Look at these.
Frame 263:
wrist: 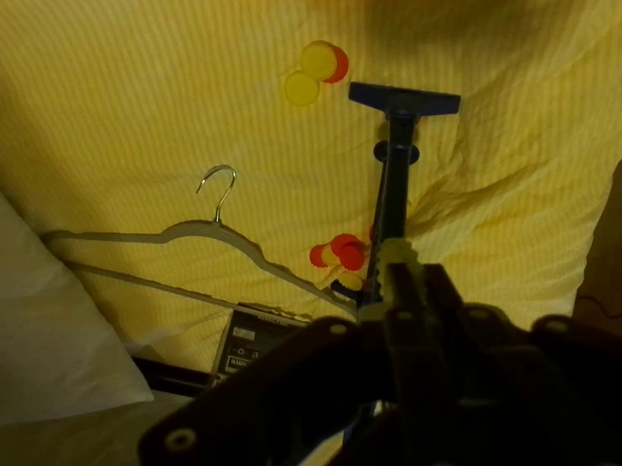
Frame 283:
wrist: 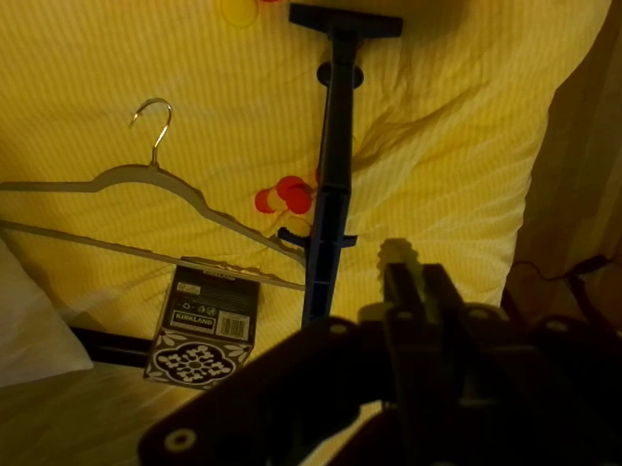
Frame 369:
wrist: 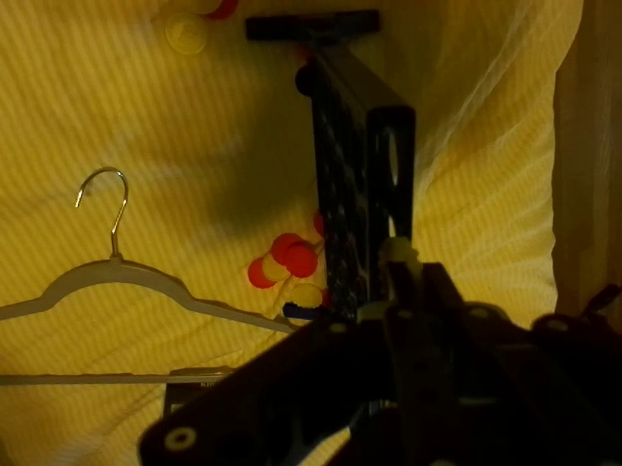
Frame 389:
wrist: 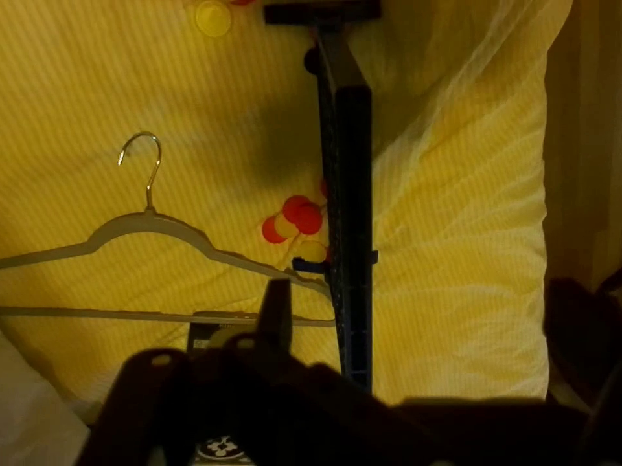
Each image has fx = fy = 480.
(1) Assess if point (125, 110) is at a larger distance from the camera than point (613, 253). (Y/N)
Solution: N
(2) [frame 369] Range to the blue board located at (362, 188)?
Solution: 18 cm from the camera.
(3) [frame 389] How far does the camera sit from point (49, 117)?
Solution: 42 cm.
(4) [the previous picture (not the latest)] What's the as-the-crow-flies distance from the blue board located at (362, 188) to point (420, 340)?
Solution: I get 8 cm.
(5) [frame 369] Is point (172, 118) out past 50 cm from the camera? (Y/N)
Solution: N
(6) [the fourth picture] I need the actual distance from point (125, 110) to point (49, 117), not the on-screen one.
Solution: About 6 cm, straight-line.
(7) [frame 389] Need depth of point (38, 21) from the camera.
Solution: Roughly 39 cm from the viewpoint.
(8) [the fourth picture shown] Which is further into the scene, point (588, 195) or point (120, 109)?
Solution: point (588, 195)
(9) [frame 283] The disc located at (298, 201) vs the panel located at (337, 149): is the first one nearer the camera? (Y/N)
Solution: N
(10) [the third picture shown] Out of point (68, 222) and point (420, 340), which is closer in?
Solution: Should be point (420, 340).
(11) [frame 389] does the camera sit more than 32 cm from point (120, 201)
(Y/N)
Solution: Y
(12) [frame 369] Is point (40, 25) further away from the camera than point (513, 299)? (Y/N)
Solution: N
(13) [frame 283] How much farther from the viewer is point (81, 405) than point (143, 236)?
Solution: Depth difference is 28 cm.
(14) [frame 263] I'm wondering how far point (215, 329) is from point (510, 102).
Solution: Around 48 cm.
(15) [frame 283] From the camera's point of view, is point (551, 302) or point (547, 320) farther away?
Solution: That would be point (551, 302).
